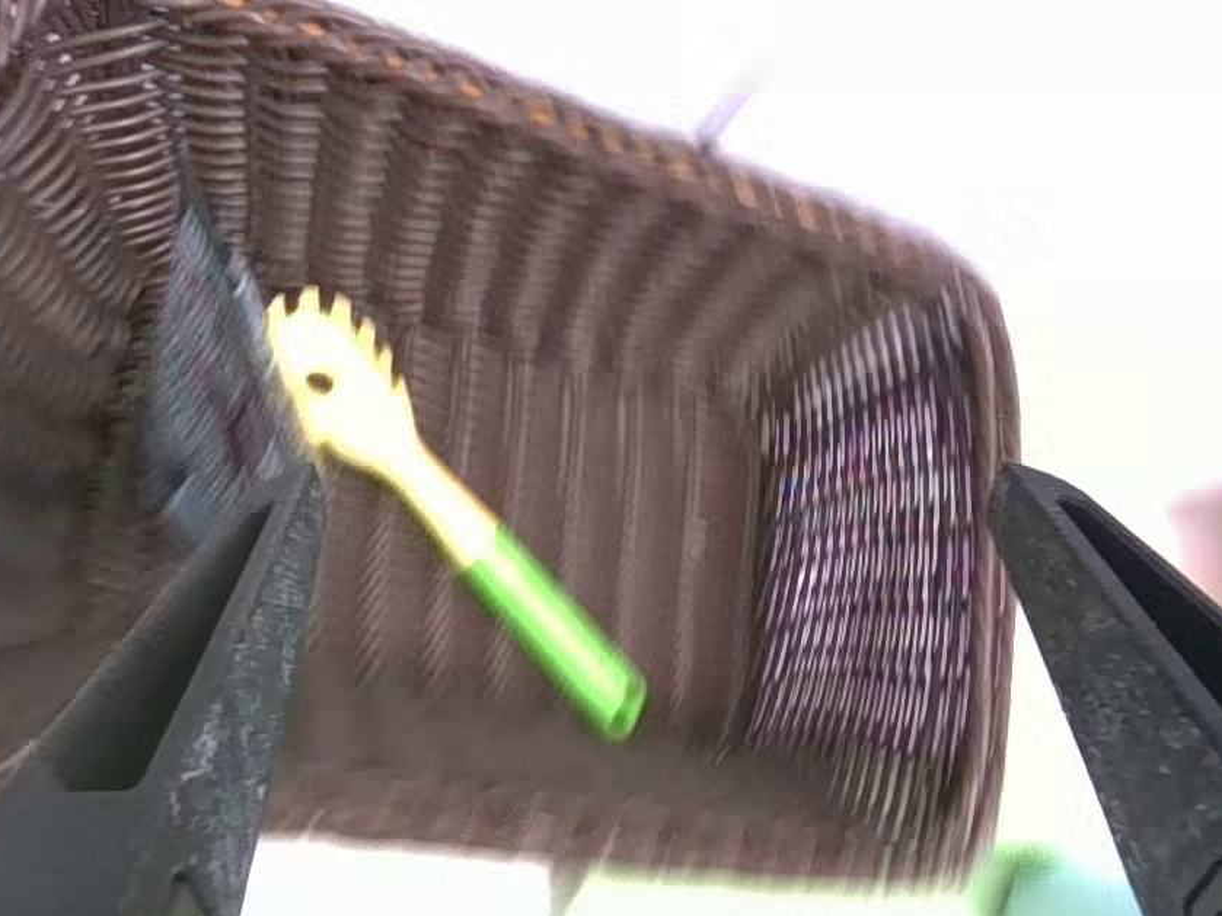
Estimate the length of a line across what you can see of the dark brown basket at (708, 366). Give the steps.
Real span ~ 20.0 cm
Edges: (354, 836), (470, 60)
Apparent span = sqrt((470 - 354)**2 + (836 - 60)**2) = 785 px
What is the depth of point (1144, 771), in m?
0.086
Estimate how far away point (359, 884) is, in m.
0.297
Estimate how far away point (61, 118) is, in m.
0.239
